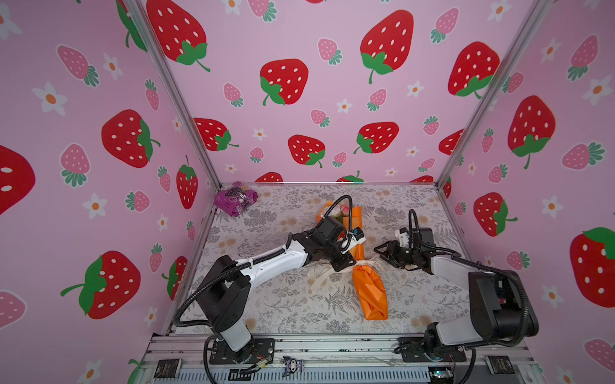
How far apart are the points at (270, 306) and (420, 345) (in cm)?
51.9
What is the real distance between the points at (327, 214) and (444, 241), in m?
0.642
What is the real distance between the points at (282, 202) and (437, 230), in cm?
73.4
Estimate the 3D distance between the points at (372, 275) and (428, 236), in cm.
25.8
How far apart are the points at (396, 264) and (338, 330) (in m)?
0.307
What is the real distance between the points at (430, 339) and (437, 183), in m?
0.855
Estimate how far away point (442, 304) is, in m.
0.851
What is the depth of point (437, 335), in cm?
65.4
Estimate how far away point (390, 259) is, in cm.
83.5
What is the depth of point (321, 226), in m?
0.673
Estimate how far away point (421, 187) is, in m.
1.237
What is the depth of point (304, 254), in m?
0.586
